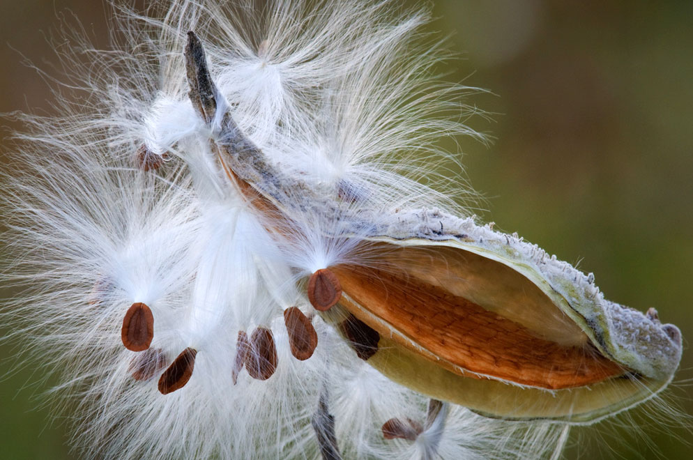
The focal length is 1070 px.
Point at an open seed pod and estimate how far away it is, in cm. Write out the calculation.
Pixel: (458, 297)
Edge pixels: (189, 92), (639, 402)
Span in the image = √((639 - 189)² + (402 - 92)²) = 546 px
True span ≈ 8.2 cm
Distance from the camera = focal length × true span / span in the image = 1070 × 8.2 / 546 = 16.1 cm
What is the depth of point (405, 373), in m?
0.17
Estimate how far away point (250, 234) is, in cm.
16.2
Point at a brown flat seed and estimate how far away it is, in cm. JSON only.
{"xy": [300, 333], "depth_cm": 15.8}
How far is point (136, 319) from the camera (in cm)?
15.6
